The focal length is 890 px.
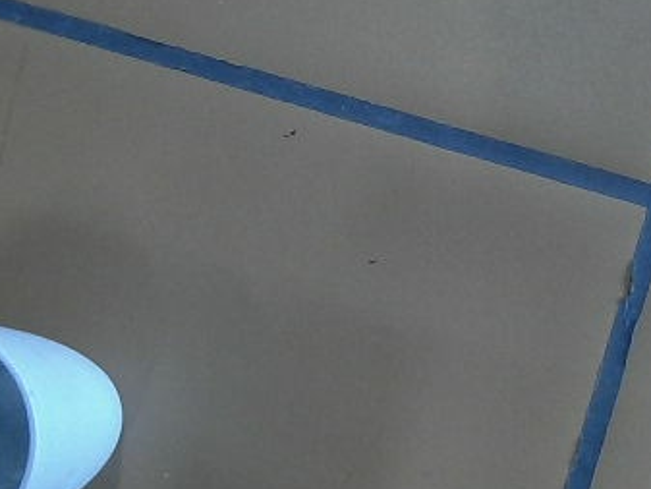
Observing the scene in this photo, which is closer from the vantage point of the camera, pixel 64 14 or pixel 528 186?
pixel 528 186

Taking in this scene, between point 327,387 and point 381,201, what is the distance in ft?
0.267

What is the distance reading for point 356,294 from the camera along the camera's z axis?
37.7 cm

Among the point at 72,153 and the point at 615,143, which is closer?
the point at 615,143

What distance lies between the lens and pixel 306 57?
0.392 metres

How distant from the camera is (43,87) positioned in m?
0.407

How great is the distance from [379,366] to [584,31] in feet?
0.545

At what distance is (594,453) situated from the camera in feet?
1.167

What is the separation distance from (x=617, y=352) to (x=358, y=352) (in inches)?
4.27

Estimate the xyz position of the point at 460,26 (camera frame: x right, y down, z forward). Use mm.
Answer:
(58, -93, 384)

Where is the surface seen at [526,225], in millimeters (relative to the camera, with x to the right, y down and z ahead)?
(84, -8, 370)

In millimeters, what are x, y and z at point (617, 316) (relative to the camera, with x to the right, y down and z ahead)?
(121, 29, 361)

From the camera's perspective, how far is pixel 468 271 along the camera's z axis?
1.219ft

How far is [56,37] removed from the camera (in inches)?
16.08

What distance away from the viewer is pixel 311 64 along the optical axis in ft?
1.284

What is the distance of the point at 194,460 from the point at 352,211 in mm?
124

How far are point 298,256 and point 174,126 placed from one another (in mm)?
77

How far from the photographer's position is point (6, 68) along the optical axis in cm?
41.0

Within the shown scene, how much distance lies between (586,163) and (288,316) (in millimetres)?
141

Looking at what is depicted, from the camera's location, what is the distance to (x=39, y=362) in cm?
30.7

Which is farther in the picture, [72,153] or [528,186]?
[72,153]
